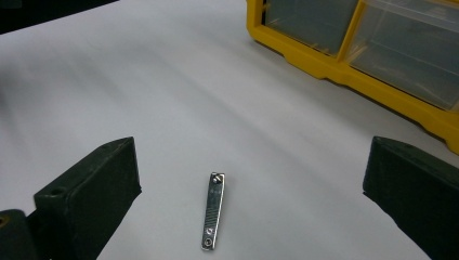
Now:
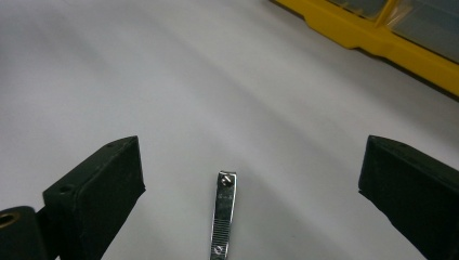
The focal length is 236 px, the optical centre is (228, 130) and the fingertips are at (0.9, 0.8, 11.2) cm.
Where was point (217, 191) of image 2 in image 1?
[208, 188]
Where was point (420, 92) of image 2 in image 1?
[376, 112]
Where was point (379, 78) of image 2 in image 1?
[343, 102]
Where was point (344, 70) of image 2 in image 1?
[315, 96]
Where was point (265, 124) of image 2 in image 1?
[249, 137]
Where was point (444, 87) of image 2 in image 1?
[393, 108]
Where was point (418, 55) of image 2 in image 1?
[370, 83]
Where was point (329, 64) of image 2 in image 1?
[303, 91]
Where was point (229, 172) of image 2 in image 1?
[219, 173]
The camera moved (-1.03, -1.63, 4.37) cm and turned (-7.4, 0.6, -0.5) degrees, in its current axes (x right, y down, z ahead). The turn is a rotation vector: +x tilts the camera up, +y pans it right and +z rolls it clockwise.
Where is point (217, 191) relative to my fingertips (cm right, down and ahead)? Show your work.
In image 1: (208, 188)
Lens distortion: small
Without the rotation = (208, 188) rotated by (7.4, -0.6, 0.5) degrees = (206, 156)
Disparity in y = 156 - 191 = -35 px
Pixels from centre = 156 - 130 = 26 px
Depth = (focal length * move down - pixels from centre * move ahead) / disparity = (236 * (-1.63) - 26 * 4.37) / (-35) = (-384.68 - 113.62) / (-35) = -498.3 / (-35) = 14.2 cm
Right of the camera = (x - centre x) * depth / focal length = (217 - 228) * 14.2 / 236 = -0.7 cm
Down from the camera = (y - centre y) * depth / focal length = (191 - 130) * 14.2 / 236 = 3.7 cm
Offset = (right, down, depth) - fingertips = (-0.7, 3.7, 14.2) - (0.9, 0.8, 11.2) = (-1.6, 2.9, 3.0) cm
Would closing now pinch that exact spot? no
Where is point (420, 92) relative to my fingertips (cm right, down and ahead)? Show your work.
In image 1: (376, 112)
Lens distortion: small
Without the rotation = (376, 112) rotated by (7.4, -0.6, 0.5) degrees = (375, 82)
Disparity in x = 375 - 420 = -45 px
Pixels from centre = 375 - 228 = 147 px
Depth = (focal length * move right - pixels from centre * move ahead) / disparity = (236 * (-1.03) - 147 * 4.37) / (-45) = (-243.08 - 642.39) / (-45) = -885.47 / (-45) = 19.7 cm
Right of the camera ≈ 16.2 cm
Down from the camera ≈ -3.2 cm
Offset = (right, down, depth) - fingertips = (16.2, -3.2, 19.7) - (0.9, 0.8, 11.2) = (15.3, -4.0, 8.5) cm
Would closing now pinch that exact spot? no
